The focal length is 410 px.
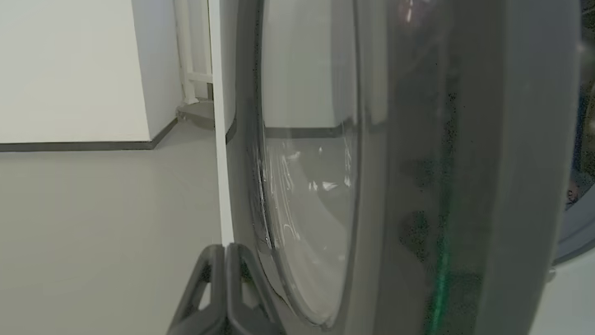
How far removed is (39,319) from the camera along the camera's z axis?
2.142 feet

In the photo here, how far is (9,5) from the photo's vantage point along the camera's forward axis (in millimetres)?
1229

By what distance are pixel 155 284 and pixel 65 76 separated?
37.63 inches

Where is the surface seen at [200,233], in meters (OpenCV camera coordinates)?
(-0.237, 0.163, 0.965)

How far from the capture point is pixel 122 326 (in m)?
0.660

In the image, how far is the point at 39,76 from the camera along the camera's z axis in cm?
131.5

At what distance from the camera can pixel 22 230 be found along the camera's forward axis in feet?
3.046

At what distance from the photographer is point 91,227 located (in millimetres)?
957

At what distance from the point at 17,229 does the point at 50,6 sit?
785 mm

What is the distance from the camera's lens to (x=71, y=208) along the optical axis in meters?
1.046

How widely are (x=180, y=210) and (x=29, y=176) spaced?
2.068 feet

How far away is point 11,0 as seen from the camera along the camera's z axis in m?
1.225

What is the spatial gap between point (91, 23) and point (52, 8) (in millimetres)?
143

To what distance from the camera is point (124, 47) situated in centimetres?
131.8

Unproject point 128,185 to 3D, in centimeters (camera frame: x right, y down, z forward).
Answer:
(-53.6, 5.7, 122.0)

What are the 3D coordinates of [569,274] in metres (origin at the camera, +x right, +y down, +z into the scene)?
(0.188, 0.076, 0.317)
